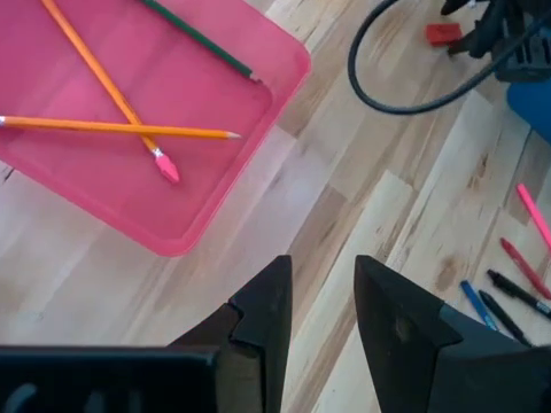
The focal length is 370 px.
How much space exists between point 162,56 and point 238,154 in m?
0.10

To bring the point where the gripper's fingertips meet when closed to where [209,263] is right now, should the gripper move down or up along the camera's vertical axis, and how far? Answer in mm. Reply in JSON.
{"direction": "down", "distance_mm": 27}

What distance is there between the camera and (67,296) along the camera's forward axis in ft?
0.93

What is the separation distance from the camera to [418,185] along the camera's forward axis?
1.208 feet

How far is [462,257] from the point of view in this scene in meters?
0.37

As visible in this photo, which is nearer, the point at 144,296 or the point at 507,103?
the point at 144,296

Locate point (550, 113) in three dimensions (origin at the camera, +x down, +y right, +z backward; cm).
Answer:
(-10.1, 29.7, -38.3)

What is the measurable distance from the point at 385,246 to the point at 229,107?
0.633 feet

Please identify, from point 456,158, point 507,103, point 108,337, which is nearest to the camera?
point 108,337

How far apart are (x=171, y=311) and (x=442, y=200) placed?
0.915ft

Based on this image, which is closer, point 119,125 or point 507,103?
point 119,125

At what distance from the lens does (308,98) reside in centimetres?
35.3

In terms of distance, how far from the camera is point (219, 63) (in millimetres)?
335

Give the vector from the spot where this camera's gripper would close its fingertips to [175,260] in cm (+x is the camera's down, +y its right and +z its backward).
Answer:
(2.4, -9.6, -19.5)

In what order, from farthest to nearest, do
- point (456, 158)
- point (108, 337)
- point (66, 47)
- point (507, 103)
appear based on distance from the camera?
point (507, 103) > point (456, 158) > point (66, 47) > point (108, 337)

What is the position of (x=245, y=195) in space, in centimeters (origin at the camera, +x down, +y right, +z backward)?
(-0.9, -2.6, -32.5)

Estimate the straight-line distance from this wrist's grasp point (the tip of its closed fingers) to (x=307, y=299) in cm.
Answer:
22.4

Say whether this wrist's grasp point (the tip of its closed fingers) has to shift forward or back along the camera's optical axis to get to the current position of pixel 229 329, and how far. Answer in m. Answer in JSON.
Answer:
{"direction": "back", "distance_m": 0.045}

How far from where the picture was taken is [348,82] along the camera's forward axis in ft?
1.20

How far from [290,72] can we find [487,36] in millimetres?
180

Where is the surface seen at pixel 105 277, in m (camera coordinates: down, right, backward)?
(0.054, -0.130, -0.290)

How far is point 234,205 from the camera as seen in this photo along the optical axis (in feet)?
1.05

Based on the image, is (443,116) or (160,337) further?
(443,116)

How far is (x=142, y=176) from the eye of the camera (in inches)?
12.06

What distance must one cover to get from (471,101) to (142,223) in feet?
1.18

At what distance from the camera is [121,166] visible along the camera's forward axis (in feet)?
0.99

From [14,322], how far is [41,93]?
173 millimetres
